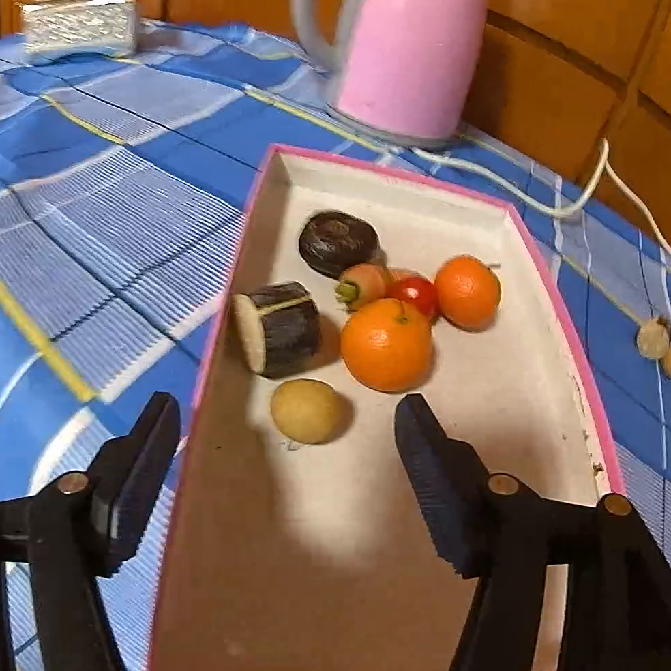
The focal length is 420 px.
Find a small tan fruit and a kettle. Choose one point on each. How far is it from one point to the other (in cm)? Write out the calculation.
Small tan fruit: pixel (306, 408), depth ≈ 15.1 cm
Kettle: pixel (400, 61), depth ≈ 32.7 cm
Difference in the image plane ≈ 26.6 cm
Depth difference = 32.7 - 15.1 = 17.6 cm
Distance = √(difference in the image plane² + depth difference²) = √(26.6² + 17.6²) = 31.9 cm
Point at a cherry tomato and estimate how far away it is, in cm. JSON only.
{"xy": [416, 291], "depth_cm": 20.7}
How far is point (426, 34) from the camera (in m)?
0.31
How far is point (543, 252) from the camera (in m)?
0.31
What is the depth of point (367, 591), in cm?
12.3
